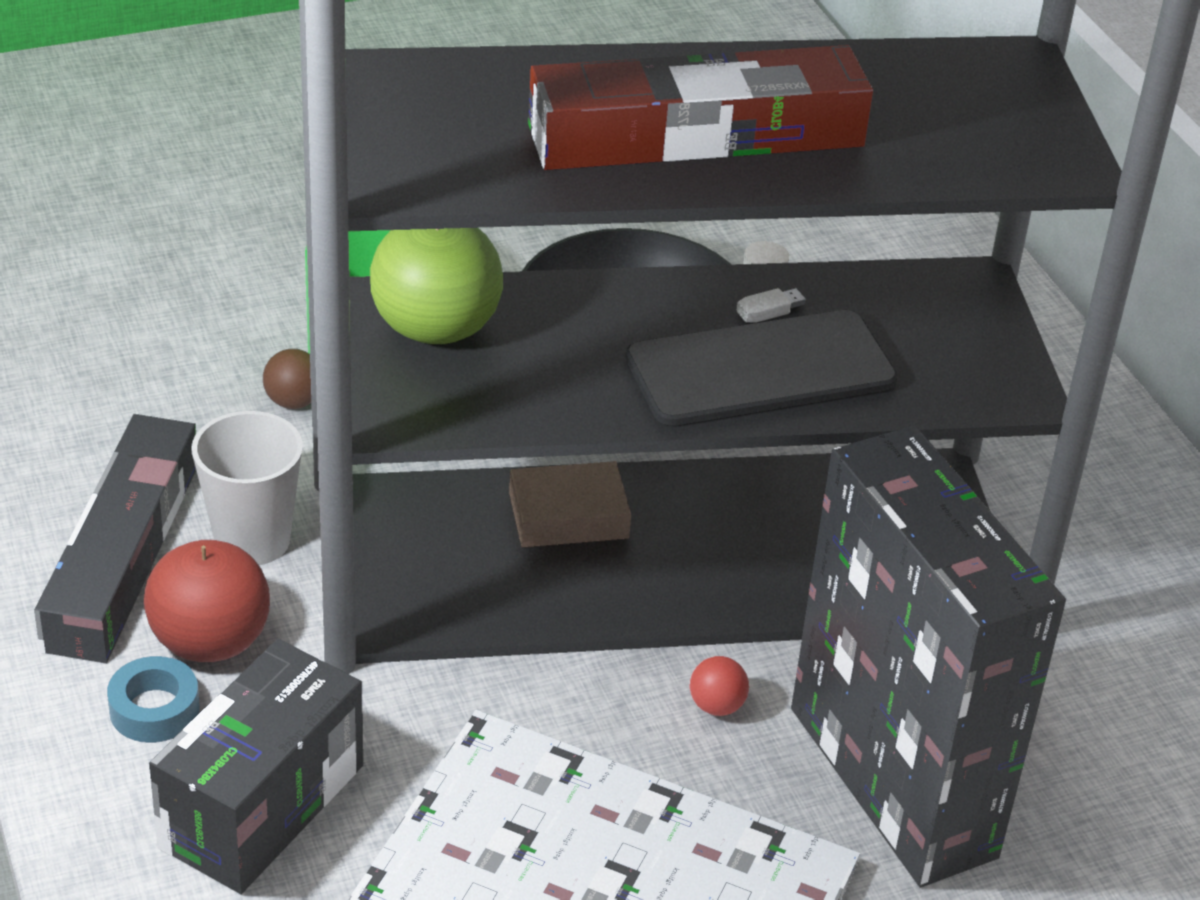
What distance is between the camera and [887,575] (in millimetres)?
1320

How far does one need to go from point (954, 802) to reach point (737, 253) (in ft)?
2.032

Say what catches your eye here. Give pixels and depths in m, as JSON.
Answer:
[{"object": "USB stick", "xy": [769, 304], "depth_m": 1.491}]

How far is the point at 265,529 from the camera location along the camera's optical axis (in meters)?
1.529

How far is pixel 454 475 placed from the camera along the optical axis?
161.8 centimetres

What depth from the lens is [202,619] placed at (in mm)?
1440

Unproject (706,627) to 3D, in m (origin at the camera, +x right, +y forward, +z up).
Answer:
(0.068, 1.522, -0.113)

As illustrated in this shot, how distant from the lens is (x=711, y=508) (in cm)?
160.7

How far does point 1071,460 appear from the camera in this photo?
1.442 meters

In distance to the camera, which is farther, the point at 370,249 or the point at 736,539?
the point at 370,249

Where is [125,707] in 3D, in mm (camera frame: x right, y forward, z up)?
(-284, 1429, -154)

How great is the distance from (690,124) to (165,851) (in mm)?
511

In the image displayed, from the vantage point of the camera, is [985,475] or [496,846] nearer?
[496,846]

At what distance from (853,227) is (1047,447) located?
0.925 feet

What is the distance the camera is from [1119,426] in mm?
1710

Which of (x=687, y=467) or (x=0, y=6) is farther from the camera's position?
(x=0, y=6)

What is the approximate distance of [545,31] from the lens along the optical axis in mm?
2072

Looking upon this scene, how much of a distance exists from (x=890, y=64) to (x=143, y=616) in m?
0.579
